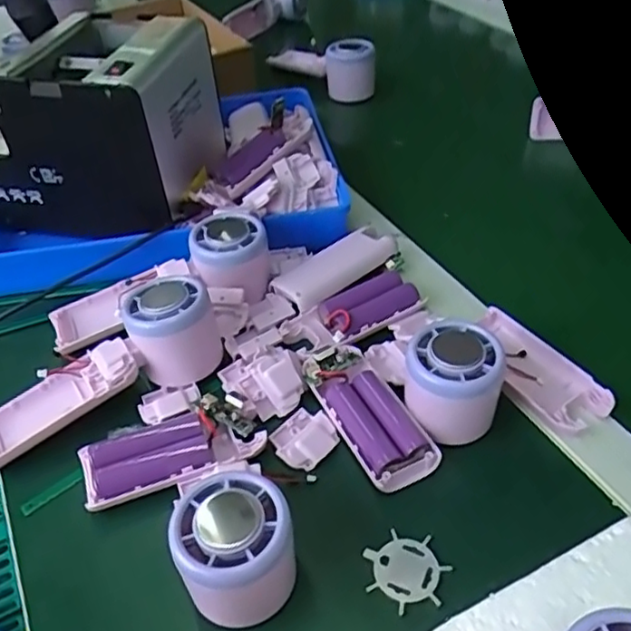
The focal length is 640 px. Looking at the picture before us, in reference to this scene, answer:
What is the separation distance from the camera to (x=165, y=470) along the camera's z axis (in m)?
0.36

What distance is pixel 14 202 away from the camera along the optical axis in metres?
0.52

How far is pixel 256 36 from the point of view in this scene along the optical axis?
878 mm

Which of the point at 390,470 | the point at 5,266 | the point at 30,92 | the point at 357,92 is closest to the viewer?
the point at 390,470

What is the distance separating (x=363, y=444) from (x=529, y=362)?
130mm

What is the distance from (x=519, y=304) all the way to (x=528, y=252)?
0.207 ft

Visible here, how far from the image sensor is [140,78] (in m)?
0.43

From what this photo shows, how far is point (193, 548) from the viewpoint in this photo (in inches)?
11.54

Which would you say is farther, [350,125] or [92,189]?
[350,125]

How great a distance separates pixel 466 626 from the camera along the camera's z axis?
0.29m

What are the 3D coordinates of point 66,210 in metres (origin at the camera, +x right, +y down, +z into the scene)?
(-0.204, -0.086, 0.523)

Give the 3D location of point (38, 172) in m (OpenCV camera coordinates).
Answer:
(-0.208, -0.107, 0.480)

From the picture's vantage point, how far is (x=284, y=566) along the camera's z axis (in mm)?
295

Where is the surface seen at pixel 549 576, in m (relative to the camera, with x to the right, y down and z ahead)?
(0.113, 0.126, 0.308)

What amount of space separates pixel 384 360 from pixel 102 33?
354 millimetres

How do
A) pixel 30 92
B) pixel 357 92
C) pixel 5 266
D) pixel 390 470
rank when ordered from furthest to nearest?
pixel 357 92
pixel 5 266
pixel 30 92
pixel 390 470

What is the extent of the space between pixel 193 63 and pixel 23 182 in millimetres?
160

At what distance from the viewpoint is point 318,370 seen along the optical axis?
407 millimetres

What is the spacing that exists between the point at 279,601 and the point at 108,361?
0.19 metres

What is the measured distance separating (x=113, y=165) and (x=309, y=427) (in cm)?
25.8

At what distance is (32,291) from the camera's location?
487mm

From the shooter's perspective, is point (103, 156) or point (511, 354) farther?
point (103, 156)

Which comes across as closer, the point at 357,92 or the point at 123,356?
the point at 123,356
